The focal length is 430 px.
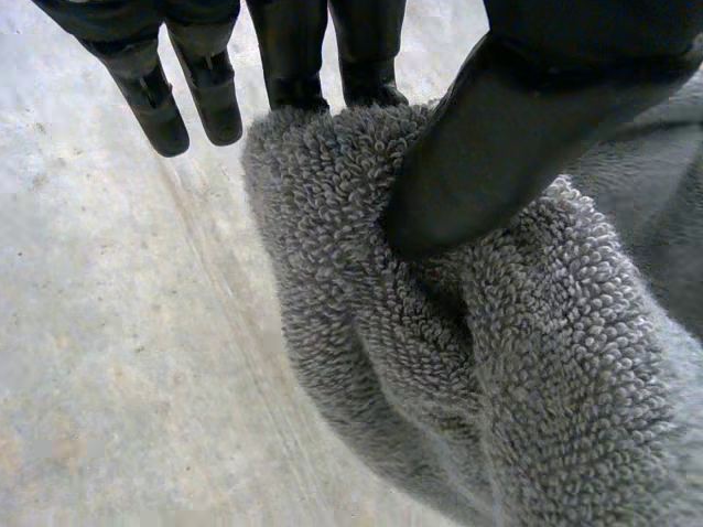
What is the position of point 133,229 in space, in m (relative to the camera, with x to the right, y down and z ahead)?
(-0.323, -0.050, 0.640)

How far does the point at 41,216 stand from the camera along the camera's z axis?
0.60 m

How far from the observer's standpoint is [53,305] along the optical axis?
0.57 m

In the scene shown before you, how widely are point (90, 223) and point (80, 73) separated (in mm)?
262

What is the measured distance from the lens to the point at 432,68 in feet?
3.12

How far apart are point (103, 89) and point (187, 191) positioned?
0.708 feet

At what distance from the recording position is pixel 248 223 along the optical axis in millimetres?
708

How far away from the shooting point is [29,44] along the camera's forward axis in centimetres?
67.6

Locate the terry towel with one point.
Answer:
[473,352]

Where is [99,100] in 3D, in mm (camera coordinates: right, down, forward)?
(-401, -259, 686)

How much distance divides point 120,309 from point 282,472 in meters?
0.32

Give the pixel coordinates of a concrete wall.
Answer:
[99, 331]

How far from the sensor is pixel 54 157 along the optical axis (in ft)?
2.08

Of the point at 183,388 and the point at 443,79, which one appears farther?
the point at 443,79

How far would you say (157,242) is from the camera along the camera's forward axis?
646mm

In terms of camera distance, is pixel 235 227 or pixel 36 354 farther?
pixel 235 227

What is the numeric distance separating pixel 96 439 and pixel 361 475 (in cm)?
36.4

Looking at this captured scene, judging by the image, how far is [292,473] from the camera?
1.988 ft

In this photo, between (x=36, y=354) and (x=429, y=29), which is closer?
(x=36, y=354)
